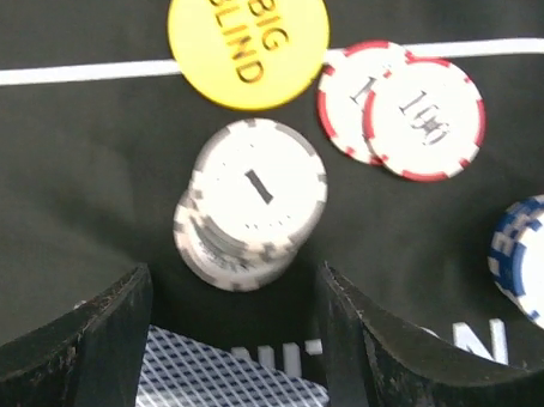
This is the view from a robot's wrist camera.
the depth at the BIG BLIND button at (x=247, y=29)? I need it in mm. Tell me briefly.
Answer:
In this image, the depth of the BIG BLIND button at (x=247, y=29) is roughly 148 mm.
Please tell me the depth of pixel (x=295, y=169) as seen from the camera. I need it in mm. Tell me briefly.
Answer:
Relative to the camera, pixel (x=295, y=169) sits at a depth of 138 mm.
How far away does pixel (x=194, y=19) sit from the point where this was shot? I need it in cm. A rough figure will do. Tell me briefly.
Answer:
In camera coordinates, pixel (x=194, y=19) has a depth of 15 cm.
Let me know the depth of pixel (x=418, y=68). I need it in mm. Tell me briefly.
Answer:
In this image, the depth of pixel (x=418, y=68) is roughly 155 mm.
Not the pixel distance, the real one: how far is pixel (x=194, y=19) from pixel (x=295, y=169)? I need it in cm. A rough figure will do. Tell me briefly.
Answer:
The Euclidean distance from pixel (x=194, y=19) to pixel (x=295, y=169) measures 6 cm.
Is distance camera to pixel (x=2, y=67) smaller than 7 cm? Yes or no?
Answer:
No
